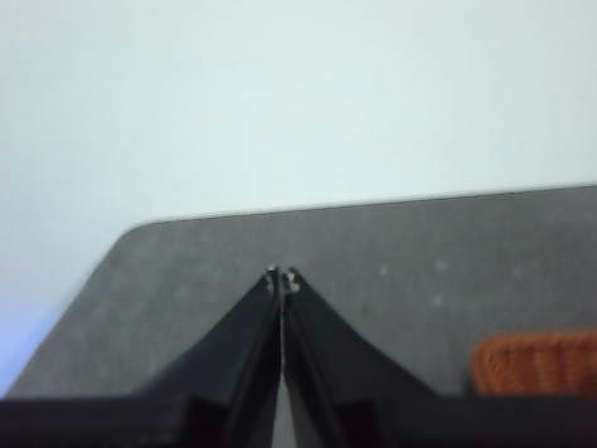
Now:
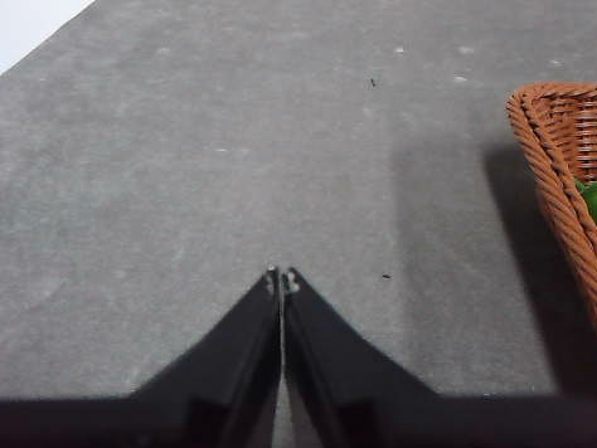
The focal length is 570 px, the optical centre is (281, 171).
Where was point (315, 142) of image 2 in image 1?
hidden
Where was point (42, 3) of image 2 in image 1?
[71, 242]
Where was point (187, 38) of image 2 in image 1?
[201, 274]
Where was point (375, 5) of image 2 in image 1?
[359, 219]
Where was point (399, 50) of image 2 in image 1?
[384, 271]
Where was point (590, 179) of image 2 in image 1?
hidden
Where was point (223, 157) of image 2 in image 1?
hidden
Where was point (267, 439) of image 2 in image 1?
on the gripper
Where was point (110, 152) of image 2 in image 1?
hidden
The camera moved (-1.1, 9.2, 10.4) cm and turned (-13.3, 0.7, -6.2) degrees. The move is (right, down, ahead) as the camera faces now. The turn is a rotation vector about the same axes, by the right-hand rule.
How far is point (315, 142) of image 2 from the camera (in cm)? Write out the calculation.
Same point in image 1: hidden, so can't triangulate
Depth by eye ≈ 41.7 cm
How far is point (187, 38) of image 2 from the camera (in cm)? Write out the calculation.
Same point in image 1: (201, 274)
Lens distortion: small
Without the rotation = (201, 274) rotated by (13.3, -0.7, 6.2) degrees = (192, 131)
Disparity in y = 131 - 38 = 93 px
Pixels from centre = 131 - 171 = -40 px
Depth = (focal length × move down - pixels from centre × move ahead) / disparity = (570 × 9.2 - (-40) × 10.4) / 93 = (5244 - (-416)) / 93 = 5660 / 93 = 60.9 cm
